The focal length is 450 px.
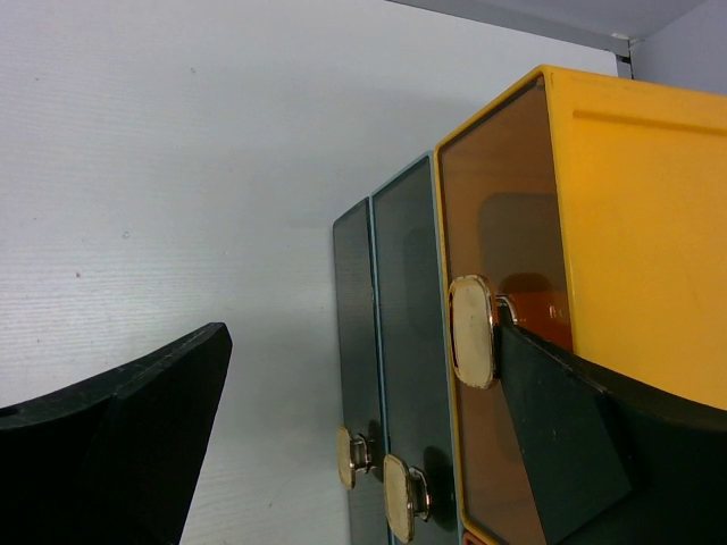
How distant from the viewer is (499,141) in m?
0.157

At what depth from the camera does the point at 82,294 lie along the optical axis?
28.6 centimetres

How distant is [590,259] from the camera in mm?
132

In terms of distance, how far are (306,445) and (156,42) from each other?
312mm

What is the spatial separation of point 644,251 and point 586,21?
17.87 inches

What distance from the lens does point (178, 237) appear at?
31.1cm

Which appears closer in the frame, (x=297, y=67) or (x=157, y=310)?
(x=157, y=310)

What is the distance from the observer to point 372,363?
27.8 centimetres

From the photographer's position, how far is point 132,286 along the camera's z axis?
0.974ft

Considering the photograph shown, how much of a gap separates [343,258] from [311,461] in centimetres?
15.0

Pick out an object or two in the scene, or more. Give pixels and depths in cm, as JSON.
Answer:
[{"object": "box", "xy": [602, 206], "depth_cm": 13.6}]

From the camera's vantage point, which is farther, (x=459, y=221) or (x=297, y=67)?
(x=297, y=67)

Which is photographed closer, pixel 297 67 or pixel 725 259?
pixel 725 259

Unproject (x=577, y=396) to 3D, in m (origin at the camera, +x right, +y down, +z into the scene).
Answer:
(0.045, 0.026, 0.092)

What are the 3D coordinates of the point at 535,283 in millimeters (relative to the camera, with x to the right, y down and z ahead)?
(56, 4, 142)

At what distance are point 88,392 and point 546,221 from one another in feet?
0.419

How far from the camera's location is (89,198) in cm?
29.4

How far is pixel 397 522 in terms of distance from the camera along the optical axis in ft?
0.721
